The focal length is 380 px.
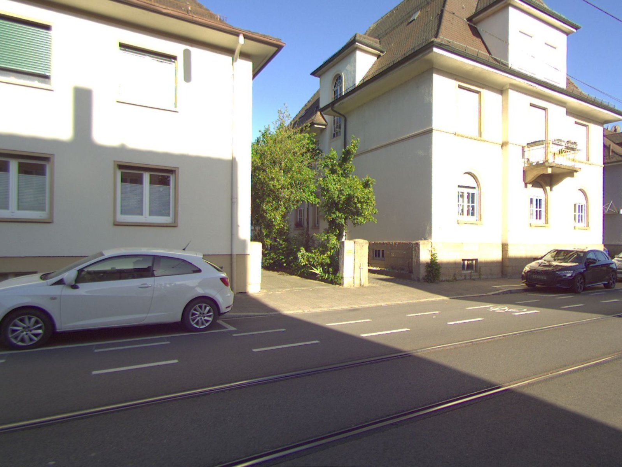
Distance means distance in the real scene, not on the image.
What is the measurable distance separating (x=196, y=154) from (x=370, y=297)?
20.1 feet

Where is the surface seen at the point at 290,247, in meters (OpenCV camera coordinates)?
(-0.85, 0.58, 16.31)

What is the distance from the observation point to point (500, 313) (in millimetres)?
8133

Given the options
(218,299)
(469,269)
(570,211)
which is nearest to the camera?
(218,299)

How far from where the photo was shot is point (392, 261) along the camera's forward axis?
1657 centimetres

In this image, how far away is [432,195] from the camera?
48.6 ft

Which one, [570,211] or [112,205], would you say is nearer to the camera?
[112,205]

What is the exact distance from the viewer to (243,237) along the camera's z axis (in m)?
11.2

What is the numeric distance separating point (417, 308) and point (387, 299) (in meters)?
1.89

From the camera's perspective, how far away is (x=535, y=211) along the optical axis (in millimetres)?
17994

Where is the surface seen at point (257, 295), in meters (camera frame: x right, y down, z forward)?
(-1.49, 1.65, 10.65)

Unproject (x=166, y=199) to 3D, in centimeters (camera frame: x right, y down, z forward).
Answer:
(-381, -86, 1033)

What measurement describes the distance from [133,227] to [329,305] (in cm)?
530

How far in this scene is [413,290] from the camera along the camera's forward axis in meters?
12.3

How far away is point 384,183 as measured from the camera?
17.2 metres

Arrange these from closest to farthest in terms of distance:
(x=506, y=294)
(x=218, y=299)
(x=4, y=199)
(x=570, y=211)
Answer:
(x=218, y=299) → (x=4, y=199) → (x=506, y=294) → (x=570, y=211)

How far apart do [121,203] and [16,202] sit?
2101 millimetres

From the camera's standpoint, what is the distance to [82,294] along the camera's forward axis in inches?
236

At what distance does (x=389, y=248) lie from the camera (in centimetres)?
1669

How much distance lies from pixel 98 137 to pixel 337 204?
24.2 ft

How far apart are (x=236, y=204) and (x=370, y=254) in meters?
8.80

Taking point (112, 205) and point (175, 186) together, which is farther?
point (175, 186)
